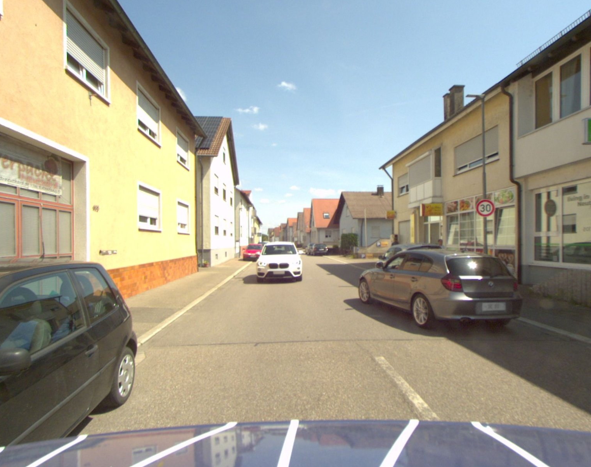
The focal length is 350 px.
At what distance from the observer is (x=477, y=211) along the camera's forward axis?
38.9 ft

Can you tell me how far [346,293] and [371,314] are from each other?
3378 millimetres

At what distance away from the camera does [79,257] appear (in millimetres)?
7546

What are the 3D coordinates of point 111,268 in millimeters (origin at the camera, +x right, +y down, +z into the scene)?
(-4579, 866, 8761)

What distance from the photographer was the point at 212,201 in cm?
2188

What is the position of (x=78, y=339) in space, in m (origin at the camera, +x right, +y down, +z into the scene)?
(-1.96, 0.97, 3.17)

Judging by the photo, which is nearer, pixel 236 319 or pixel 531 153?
pixel 236 319

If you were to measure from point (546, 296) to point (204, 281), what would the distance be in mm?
11668

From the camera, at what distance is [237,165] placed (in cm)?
3190

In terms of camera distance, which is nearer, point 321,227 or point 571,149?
point 571,149

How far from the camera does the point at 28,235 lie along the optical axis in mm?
6282

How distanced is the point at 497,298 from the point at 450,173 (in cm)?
1197

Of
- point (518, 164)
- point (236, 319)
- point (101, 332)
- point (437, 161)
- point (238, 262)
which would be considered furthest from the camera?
point (238, 262)

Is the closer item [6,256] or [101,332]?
[101,332]

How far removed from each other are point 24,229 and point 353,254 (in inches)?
1068

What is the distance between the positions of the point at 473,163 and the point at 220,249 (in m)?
16.8

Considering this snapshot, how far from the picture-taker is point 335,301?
32.6 feet

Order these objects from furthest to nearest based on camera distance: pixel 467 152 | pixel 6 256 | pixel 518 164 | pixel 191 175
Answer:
pixel 191 175 → pixel 467 152 → pixel 518 164 → pixel 6 256

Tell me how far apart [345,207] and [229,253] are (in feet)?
71.0

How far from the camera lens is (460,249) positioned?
1539cm

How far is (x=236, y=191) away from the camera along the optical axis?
33854mm

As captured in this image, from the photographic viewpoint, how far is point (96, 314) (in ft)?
10.3

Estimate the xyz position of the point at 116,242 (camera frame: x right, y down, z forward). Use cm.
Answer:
(-460, 24, 910)
